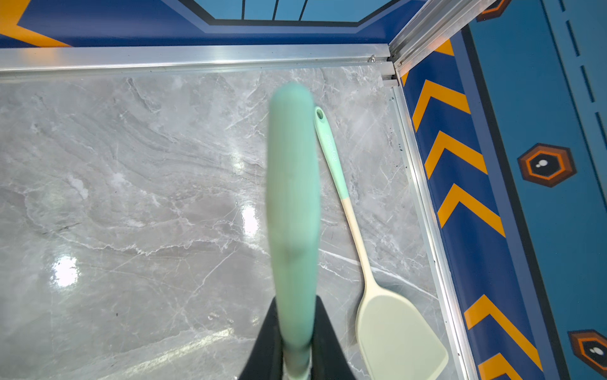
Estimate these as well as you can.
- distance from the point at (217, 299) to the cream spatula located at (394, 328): 210 mm
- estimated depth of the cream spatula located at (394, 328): 257 mm
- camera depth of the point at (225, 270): 226 mm
